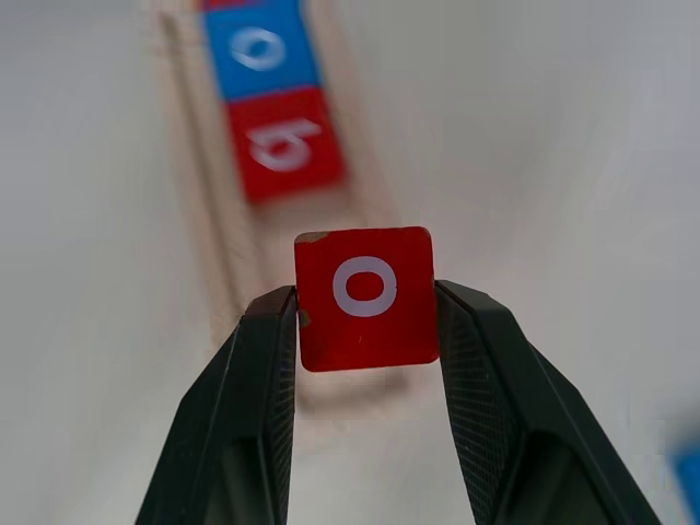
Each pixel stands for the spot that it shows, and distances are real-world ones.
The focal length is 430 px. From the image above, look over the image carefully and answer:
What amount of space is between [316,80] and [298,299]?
0.263 ft

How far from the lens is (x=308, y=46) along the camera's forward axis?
14.2 centimetres

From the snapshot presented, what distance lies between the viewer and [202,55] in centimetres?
15.0

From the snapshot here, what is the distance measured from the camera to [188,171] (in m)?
0.145

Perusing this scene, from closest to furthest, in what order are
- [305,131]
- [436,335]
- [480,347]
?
1. [480,347]
2. [436,335]
3. [305,131]

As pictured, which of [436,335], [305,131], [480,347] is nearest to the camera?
[480,347]

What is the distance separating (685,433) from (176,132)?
0.639 ft

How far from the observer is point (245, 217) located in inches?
5.52

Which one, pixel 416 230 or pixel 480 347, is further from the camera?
pixel 416 230

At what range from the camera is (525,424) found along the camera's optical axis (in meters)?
0.058

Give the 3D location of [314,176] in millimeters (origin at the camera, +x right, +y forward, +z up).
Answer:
(-9, 136, 27)

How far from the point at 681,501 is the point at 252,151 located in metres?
0.175

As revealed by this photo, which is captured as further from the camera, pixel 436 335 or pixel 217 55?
pixel 217 55

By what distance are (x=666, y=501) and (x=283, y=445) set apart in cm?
13.5

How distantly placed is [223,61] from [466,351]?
120mm

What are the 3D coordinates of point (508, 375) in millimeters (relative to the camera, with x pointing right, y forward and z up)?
(24, 63, -17)

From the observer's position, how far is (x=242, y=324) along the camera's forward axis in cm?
7.6

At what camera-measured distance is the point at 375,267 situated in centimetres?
9.8

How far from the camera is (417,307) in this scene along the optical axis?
9.7cm

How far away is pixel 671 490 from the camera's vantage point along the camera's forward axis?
0.134 metres

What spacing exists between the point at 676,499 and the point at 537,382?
0.389 feet

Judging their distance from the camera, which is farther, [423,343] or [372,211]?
[372,211]

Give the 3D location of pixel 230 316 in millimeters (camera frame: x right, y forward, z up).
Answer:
(-37, 138, -18)
